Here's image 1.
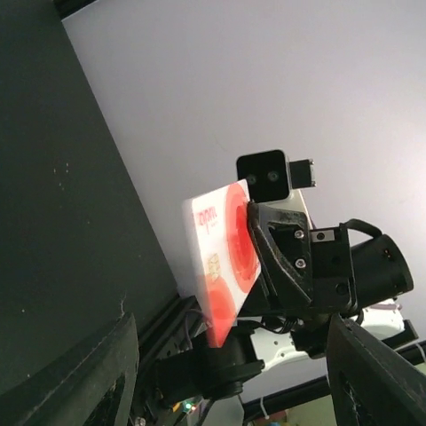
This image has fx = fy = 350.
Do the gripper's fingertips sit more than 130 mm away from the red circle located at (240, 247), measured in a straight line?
No
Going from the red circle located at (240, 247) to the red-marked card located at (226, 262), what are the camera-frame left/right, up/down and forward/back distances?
6 mm left, 4 mm down and 20 mm back
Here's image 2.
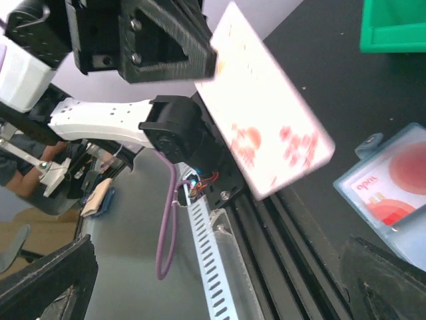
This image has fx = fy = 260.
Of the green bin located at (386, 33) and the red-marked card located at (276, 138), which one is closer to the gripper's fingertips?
The red-marked card
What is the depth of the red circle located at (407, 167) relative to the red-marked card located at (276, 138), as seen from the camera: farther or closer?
Farther
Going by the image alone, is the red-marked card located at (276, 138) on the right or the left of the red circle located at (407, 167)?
Left
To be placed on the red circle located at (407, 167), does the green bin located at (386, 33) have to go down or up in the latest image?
Down
